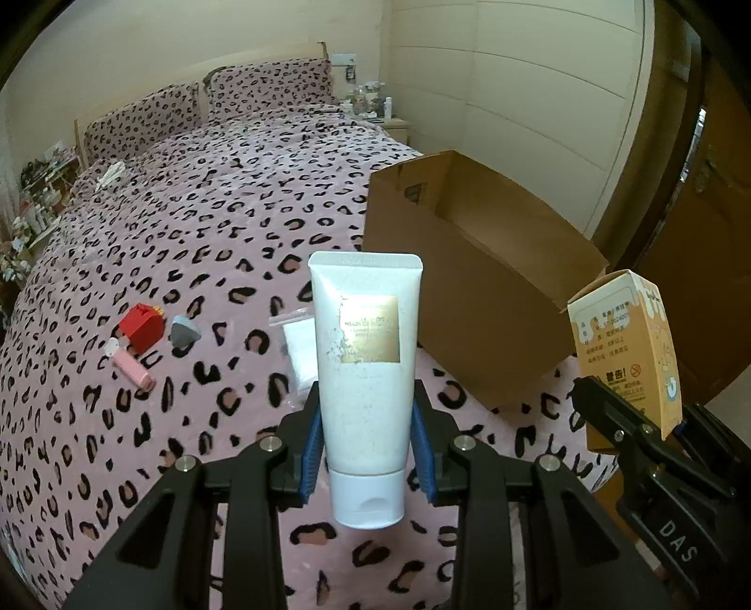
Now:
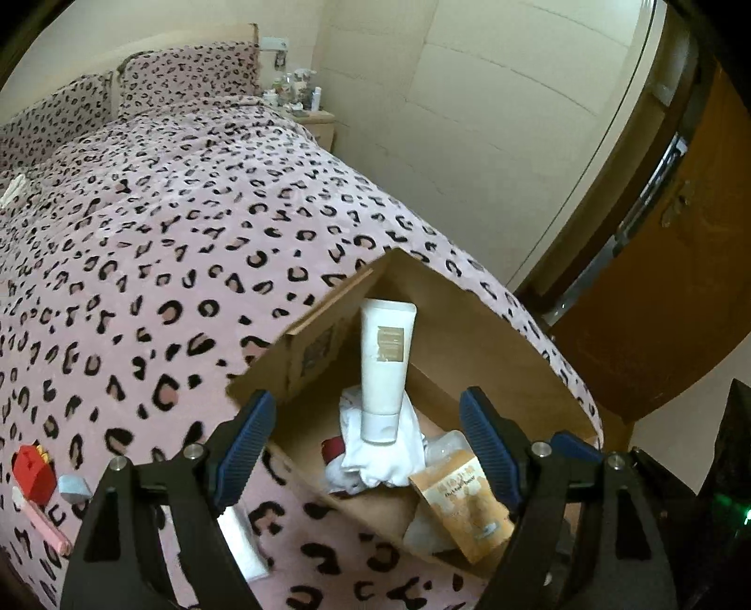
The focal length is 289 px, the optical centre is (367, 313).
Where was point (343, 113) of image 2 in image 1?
[413, 119]
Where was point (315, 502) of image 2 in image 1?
hidden
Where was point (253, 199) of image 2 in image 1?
[351, 170]
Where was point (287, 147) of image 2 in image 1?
[372, 140]
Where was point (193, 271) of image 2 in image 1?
[310, 204]
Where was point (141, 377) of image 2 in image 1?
[269, 257]
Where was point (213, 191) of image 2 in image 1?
[317, 165]
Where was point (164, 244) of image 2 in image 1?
[284, 192]
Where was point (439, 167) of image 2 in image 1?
[501, 160]
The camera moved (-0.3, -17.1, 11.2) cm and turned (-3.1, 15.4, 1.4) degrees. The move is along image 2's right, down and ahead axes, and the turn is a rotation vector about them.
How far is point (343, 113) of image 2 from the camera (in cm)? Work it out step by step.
In image 1: (413, 119)
Lens distortion: too large to triangulate
Depth by eye ≈ 131.1 cm
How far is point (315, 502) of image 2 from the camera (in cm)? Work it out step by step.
In image 1: hidden, so can't triangulate
Depth by eye ≈ 22.8 cm
